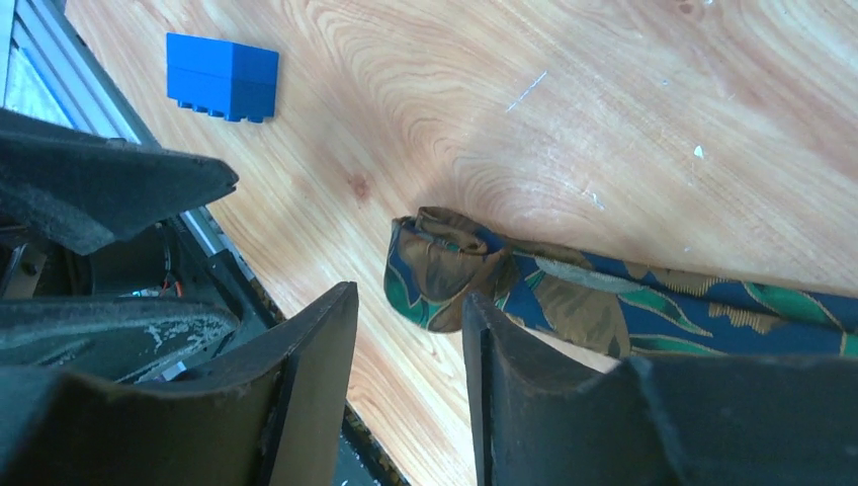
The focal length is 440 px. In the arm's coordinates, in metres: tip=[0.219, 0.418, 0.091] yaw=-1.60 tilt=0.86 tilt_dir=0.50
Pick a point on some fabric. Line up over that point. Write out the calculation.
Fabric: at (623, 308)
Where the gripper would land: (441, 278)
Error right in the picture: about 0.062 m
Error up in the picture: about -0.012 m
Picture right, in the arm's axes = (cos(yaw), sin(yaw)) = (cos(-1.60), sin(-1.60)) = (-0.029, -1.000)
Picture up, in the arm's axes = (-sin(yaw), cos(yaw)) = (1.000, -0.029)
Move = error right * picture right + error up * picture up = 0.062 * (-0.029, -1.000) + (-0.012) * (1.000, -0.029) = (-0.014, -0.062) m
Target = tip + move = (0.219, 0.418) + (-0.014, -0.062) = (0.205, 0.356) m
Length of the move = sqrt((-0.014)^2 + (-0.062)^2) = 0.064 m
Lined up before the move (within 0.02 m)? 0.064 >= 0.02, so no
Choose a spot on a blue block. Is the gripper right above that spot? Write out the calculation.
Blue block: at (234, 100)
Where the gripper would land: (441, 278)
Error right in the picture: about -0.143 m
Error up in the picture: about 0.082 m
Picture right, in the arm's axes = (cos(yaw), sin(yaw)) = (cos(-1.60), sin(-1.60)) = (-0.029, -1.000)
Picture up, in the arm's axes = (-sin(yaw), cos(yaw)) = (1.000, -0.029)
Move = error right * picture right + error up * picture up = -0.143 * (-0.029, -1.000) + 0.082 * (1.000, -0.029) = (0.086, 0.141) m
Target = tip + move = (0.219, 0.418) + (0.086, 0.141) = (0.305, 0.559) m
Length of the move = sqrt(0.086^2 + 0.141^2) = 0.165 m
Lined up (within 0.02 m)? 0.165 >= 0.02, so no
